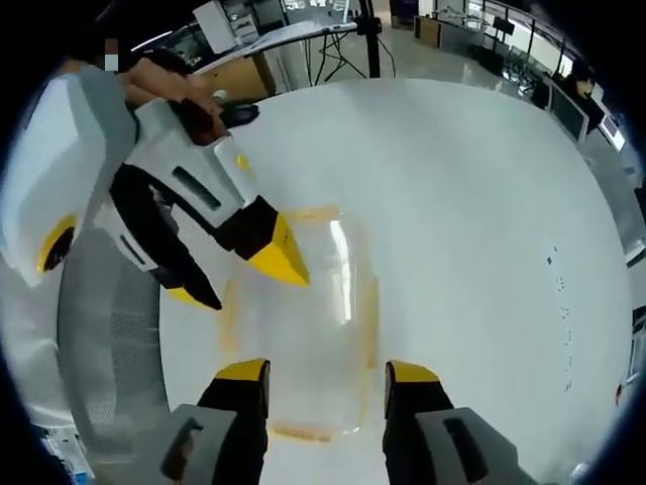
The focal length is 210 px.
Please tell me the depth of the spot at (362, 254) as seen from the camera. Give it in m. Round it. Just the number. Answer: 0.22
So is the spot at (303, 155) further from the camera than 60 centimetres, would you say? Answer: no
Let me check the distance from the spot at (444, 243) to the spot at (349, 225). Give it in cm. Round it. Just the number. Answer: 11
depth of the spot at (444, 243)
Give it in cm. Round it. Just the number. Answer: 21
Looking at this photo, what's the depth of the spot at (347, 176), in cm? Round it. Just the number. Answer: 26
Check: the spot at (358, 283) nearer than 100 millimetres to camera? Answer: no
